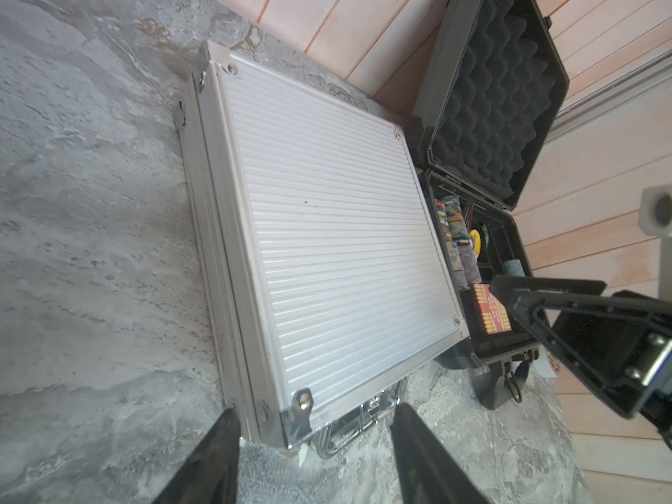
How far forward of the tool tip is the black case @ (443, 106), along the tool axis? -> 0.293 meters
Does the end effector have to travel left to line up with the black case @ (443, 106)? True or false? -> false
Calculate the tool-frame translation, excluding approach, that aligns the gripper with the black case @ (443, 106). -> right: 0.142 meters / up: 0.087 meters
